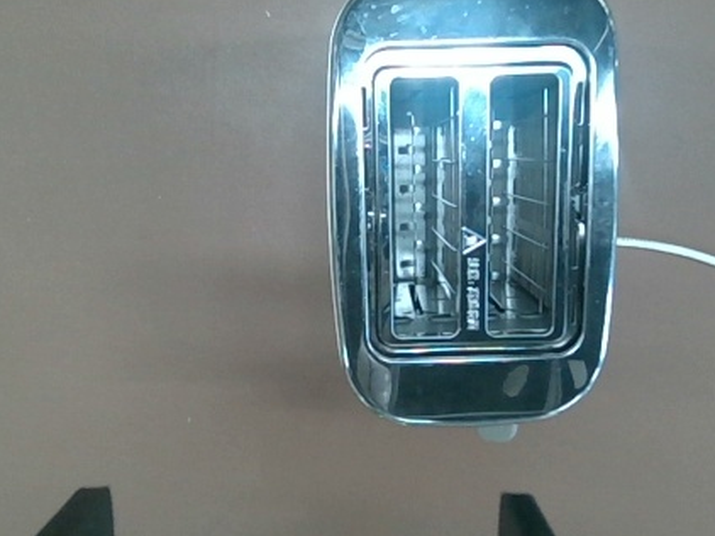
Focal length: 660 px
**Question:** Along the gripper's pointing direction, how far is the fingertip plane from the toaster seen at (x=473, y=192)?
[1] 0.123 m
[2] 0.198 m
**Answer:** 2

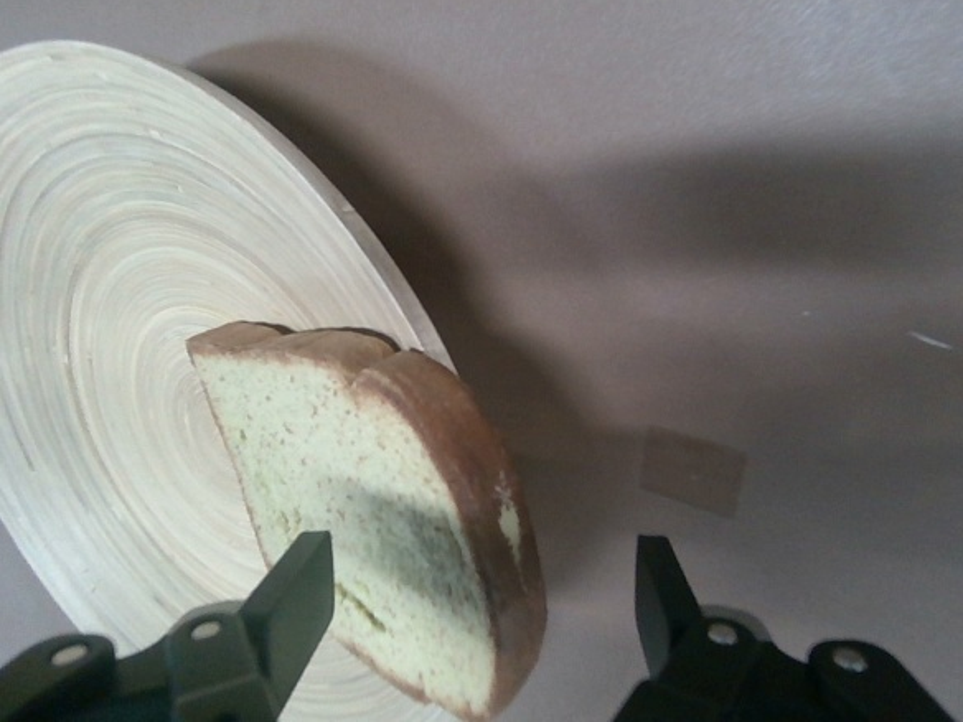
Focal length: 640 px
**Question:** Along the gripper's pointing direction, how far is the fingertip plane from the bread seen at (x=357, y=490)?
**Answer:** 0.010 m.

